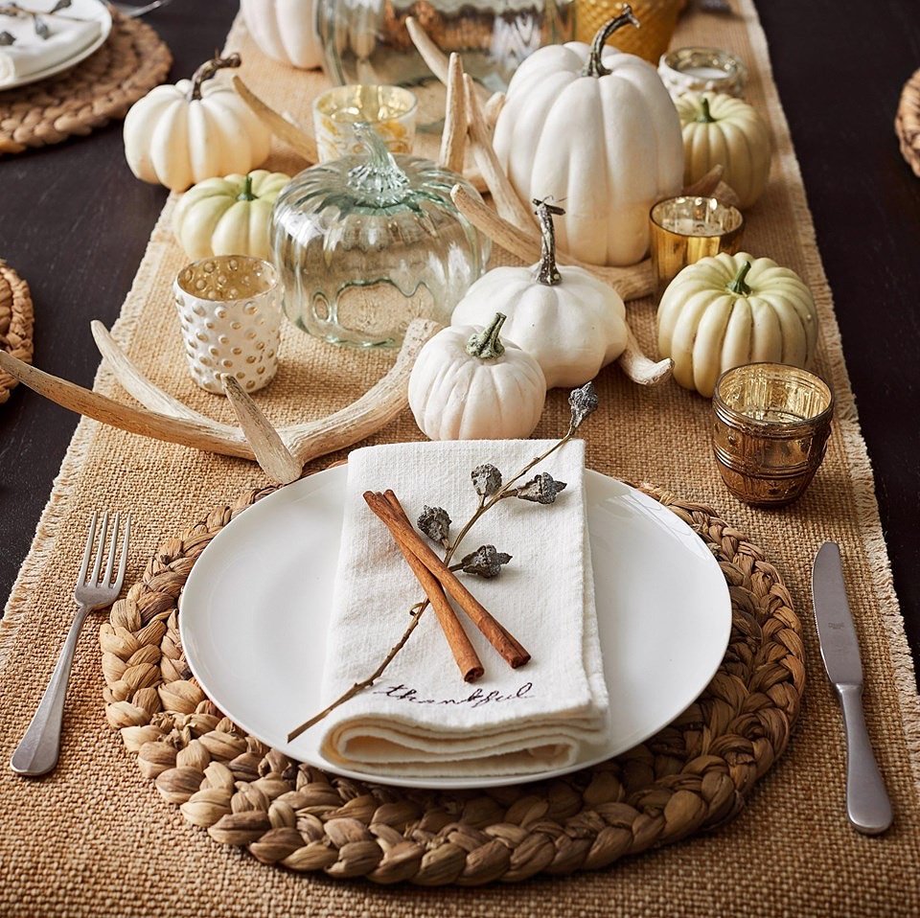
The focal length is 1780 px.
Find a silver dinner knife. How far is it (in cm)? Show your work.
Pixel: (849, 691)
Endpoints: (823, 544), (872, 832)
Apparent size = √((872 - 823)² + (832 - 544)²) = 292 px
Real size ≈ 15.2 cm
Distance from the camera = focal length × real size / apparent size = 1780 × 15.2 / 292 = 92.7 cm
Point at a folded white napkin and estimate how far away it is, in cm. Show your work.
Pixel: (517, 598)
Endpoints: (456, 773), (476, 443)
Apparent size = √((476 - 456)² + (773 - 443)²) = 331 px
Real size ≈ 16.4 cm
Distance from the camera = focal length × real size / apparent size = 1780 × 16.4 / 331 = 88.2 cm
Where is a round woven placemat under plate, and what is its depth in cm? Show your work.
Pixel: (469, 818)
Endpoints: (133, 751), (785, 746)
Apparent size = √((785 - 133)² + (751 - 746)²) = 652 px
Real size ≈ 31.7 cm
Distance from the camera = focal length × real size / apparent size = 1780 × 31.7 / 652 = 86.5 cm
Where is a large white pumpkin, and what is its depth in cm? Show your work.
Pixel: (592, 145)
Endpoints: (563, 45), (627, 263)
Apparent size = √((627 - 563)² + (263 - 45)²) = 227 px
Real size ≈ 16.3 cm
Distance from the camera = focal length × real size / apparent size = 1780 × 16.3 / 227 = 127.8 cm
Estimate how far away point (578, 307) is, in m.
1.156
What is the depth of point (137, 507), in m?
1.078
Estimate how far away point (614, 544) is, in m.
0.973
